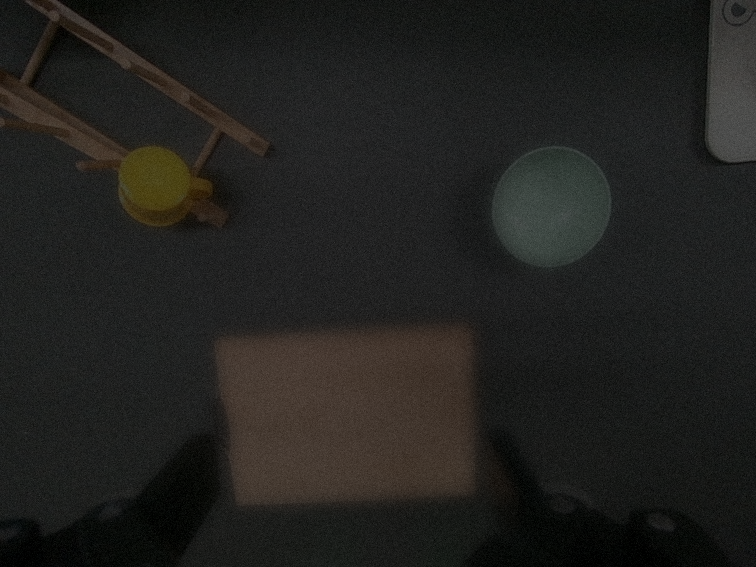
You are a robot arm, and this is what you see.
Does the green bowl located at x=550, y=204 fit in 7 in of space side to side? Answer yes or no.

yes

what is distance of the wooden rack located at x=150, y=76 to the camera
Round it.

approximately 18 in

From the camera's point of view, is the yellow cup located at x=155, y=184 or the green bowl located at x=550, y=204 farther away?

the green bowl

